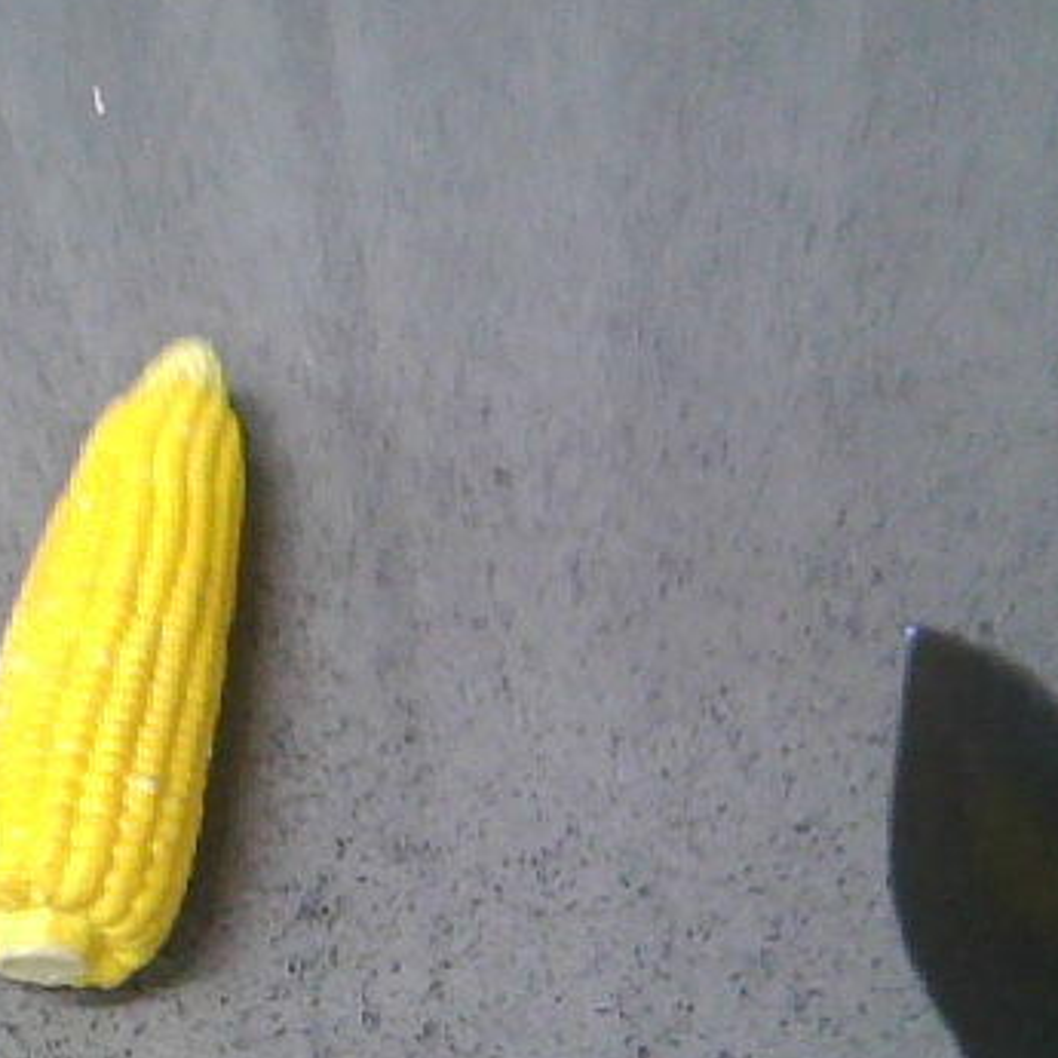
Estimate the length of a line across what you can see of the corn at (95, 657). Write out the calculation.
Actual span ~ 4.9 cm
Edges: (3, 639), (223, 683)
Apparent span = sqrt((223 - 3)**2 + (683 - 639)**2) = 224 px
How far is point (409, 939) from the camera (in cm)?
31.4
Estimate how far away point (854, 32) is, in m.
0.583
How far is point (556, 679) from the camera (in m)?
0.361
